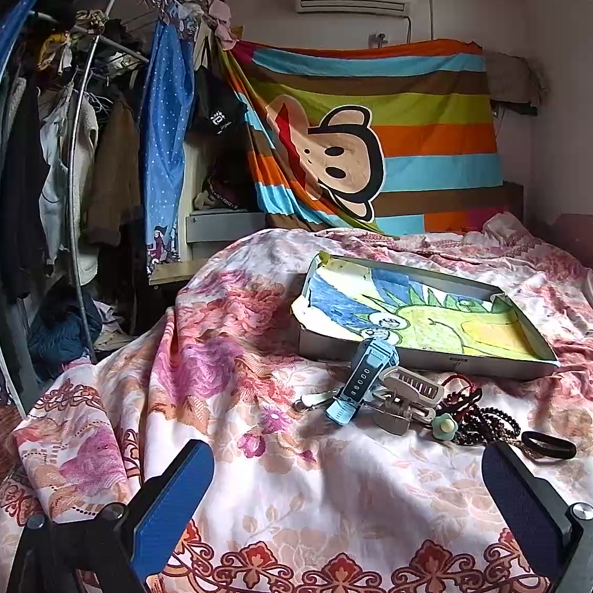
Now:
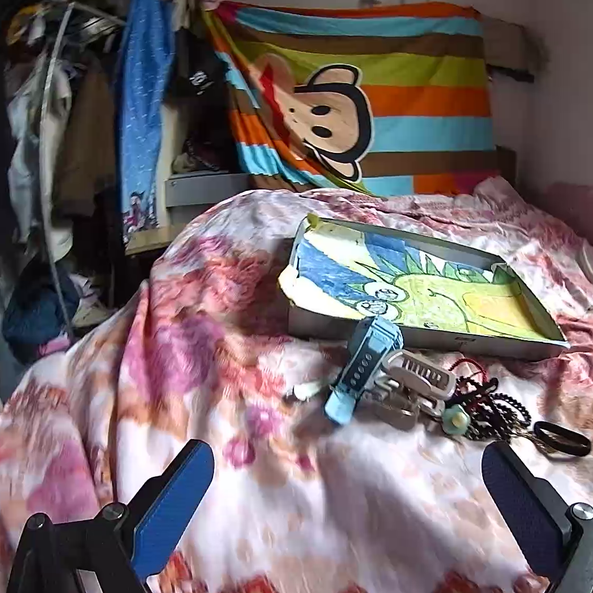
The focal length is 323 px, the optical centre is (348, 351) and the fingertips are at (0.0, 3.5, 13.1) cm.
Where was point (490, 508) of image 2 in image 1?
[468, 494]
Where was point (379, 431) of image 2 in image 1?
[376, 434]
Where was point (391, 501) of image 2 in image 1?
[380, 486]
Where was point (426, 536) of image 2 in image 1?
[408, 512]
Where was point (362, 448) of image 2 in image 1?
[358, 444]
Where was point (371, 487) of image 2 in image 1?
[364, 474]
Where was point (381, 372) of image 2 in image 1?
[379, 386]
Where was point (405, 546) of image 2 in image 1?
[390, 521]
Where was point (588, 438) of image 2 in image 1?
[574, 444]
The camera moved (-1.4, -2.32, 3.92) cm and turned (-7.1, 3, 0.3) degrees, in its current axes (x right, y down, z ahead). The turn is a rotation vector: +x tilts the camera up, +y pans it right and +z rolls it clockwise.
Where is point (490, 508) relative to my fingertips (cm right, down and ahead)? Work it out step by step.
Same point in image 1: (468, 494)
Lens distortion: too large to triangulate
Estimated depth ~ 15.9 cm
Right of the camera ~ 8.3 cm
Down from the camera ~ 9.1 cm
From the fingertips = (right, down, depth) - fingertips = (8.3, 9.1, 15.9) - (0.0, 3.5, 13.1) = (8.3, 5.6, 2.8) cm
Between the fingers? no
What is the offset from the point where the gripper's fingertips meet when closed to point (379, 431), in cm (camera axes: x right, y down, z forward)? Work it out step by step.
Same point in image 1: (376, 434)
Lens distortion: small
Without the rotation = (376, 434) rotated by (7.1, -3, -0.3) degrees = (359, 392)
Parallax in y = 392 - 431 = -39 px
Pixels from centre = 392 - 351 = 41 px
Depth = (focal length * move down - pixels from centre * move ahead) / parallax = (323 * (-2.32) - 41 * 3.92) / (-39) = (-749.36 - 160.72) / (-39) = -910.08 / (-39) = 23.3 cm
Right of the camera = (x - centre x) * depth / focal length = (379 - 348) * 23.3 / 323 = 2.2 cm
Down from the camera = (y - centre y) * depth / focal length = (431 - 351) * 23.3 / 323 = 5.8 cm
From the fingertips = (right, down, depth) - fingertips = (2.2, 5.8, 23.3) - (0.0, 3.5, 13.1) = (2.2, 2.3, 10.2) cm
Between the fingers? no
